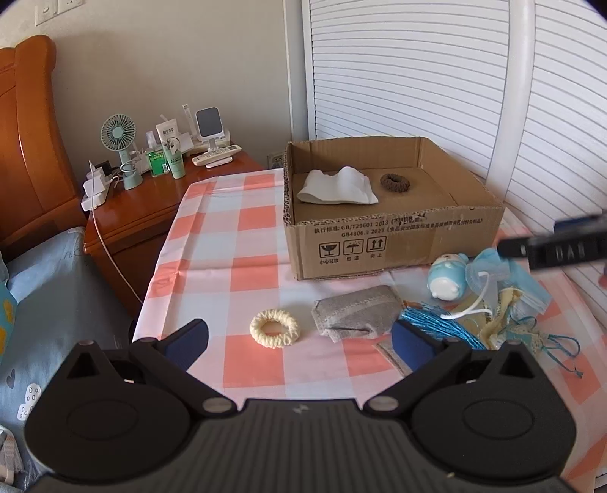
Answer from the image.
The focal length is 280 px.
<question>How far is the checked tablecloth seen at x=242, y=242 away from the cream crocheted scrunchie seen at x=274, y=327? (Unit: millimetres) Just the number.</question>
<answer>142</answer>
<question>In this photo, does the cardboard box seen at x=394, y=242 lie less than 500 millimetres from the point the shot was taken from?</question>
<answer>Yes.</answer>
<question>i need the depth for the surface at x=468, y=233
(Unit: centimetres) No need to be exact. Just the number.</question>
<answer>28</answer>
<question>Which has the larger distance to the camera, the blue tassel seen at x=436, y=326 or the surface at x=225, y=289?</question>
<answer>surface at x=225, y=289</answer>
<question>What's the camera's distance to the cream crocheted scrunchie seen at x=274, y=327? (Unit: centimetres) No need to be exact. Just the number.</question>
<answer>27</answer>
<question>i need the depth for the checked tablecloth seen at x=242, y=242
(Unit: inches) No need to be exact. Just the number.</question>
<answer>14</answer>
